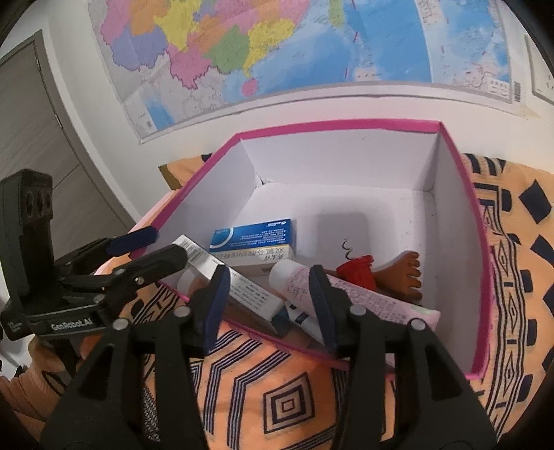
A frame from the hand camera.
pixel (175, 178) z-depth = 54 centimeters
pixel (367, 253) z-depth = 22 centimeters
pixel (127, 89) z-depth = 44 centimeters
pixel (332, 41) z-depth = 19 centimeters
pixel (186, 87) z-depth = 36 centimeters
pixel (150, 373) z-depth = 18 centimeters
